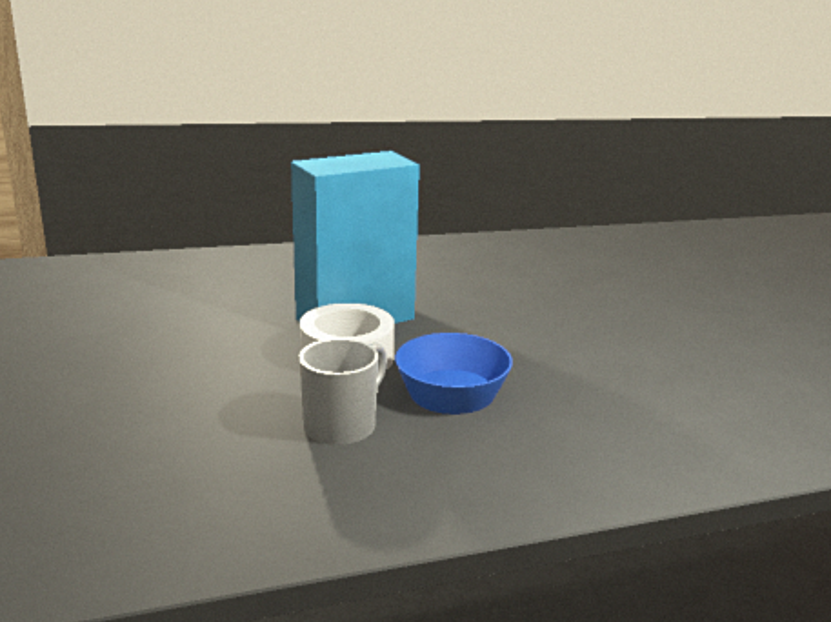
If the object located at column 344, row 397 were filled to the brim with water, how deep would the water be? About 7.7cm.
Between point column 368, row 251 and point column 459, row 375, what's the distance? About 19.3cm.
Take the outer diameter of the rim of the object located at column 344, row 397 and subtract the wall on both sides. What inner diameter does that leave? About 7.0cm.
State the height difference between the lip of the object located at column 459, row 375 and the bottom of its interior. About 3.9cm.
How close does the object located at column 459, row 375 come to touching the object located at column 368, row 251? About 12.1cm.
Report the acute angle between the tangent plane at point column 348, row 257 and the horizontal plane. About 90°.
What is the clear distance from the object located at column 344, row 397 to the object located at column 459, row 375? About 1.0cm.
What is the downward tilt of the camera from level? About 25°.
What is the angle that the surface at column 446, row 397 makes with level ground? About 69°.
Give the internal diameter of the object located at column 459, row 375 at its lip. About 12.3cm.
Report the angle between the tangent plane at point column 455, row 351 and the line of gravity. About 22°.
